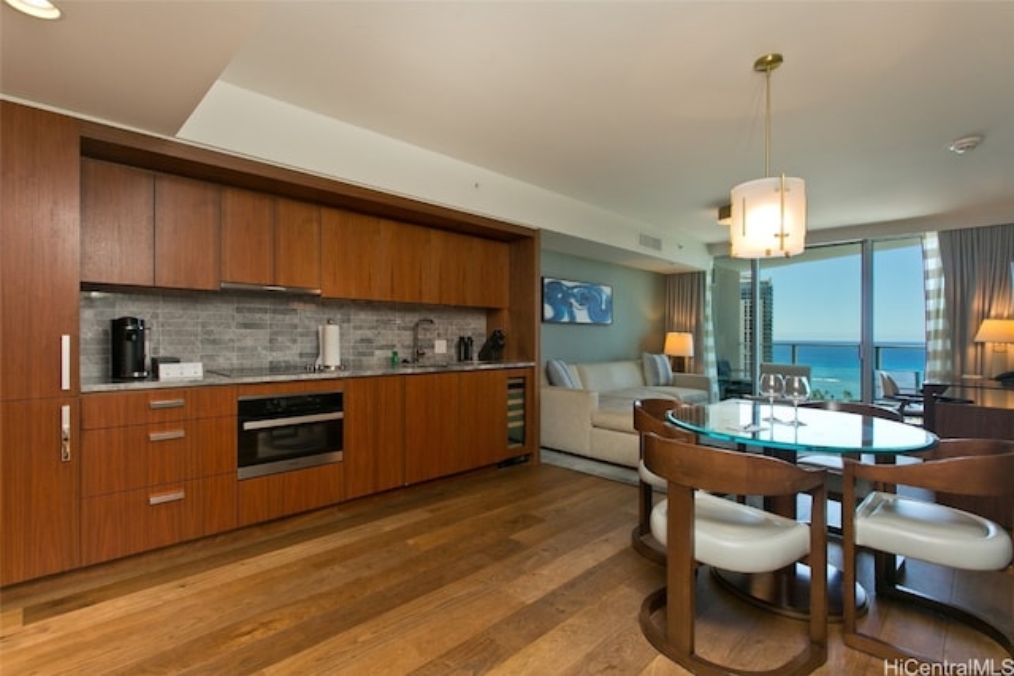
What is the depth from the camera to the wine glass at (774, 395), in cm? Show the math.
Opposite edges: (772, 373), (773, 422)
Real size across the line of sight ~ 26.1 cm
Size in pixels = sqrt((773 - 772)**2 + (422 - 373)**2) = 49 px
Focal length ~ 480 px
Depth = focal length * real size / size in pixels = 480 * 26.1 / 49 = 255.7 cm
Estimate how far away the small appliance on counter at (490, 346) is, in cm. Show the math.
Opposite edges: (495, 329), (495, 362)
Real size across the line of sight ~ 32.6 cm
Size in pixels = 362 - 329 = 33 px
Depth = focal length * real size / size in pixels = 480 * 32.6 / 33 = 474.2 cm
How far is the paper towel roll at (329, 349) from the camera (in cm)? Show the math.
Opposite edges: (329, 323), (329, 369)
Real size across the line of sight ~ 34.2 cm
Size in pixels = 369 - 323 = 46 px
Depth = focal length * real size / size in pixels = 480 * 34.2 / 46 = 356.9 cm
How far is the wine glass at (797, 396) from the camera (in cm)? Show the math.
Opposite edges: (795, 375), (799, 426)
Real size across the line of sight ~ 26.7 cm
Size in pixels = sqrt((799 - 795)**2 + (426 - 375)**2) = 51 px
Depth = focal length * real size / size in pixels = 480 * 26.7 / 51 = 251.3 cm
